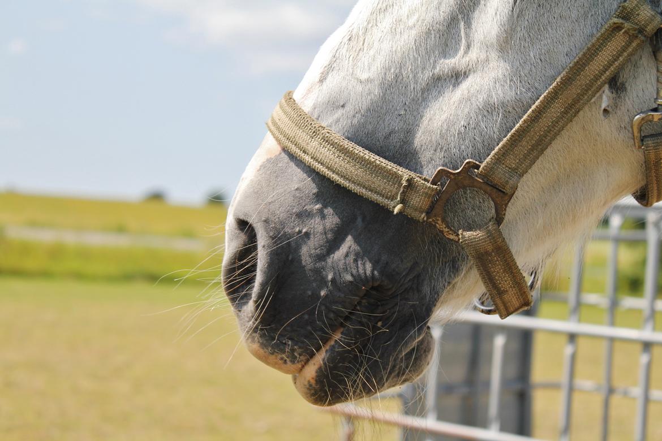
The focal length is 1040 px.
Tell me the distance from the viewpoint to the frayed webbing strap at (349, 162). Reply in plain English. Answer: The range from the camera to the frayed webbing strap at (349, 162) is 70.9 centimetres.
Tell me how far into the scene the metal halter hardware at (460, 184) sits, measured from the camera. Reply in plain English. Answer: Along the camera's viewing axis, the metal halter hardware at (460, 184) is 70.4 centimetres out.
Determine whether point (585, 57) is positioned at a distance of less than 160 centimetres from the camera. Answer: yes
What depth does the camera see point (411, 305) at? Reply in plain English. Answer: Point (411, 305) is at a depth of 73.6 centimetres.
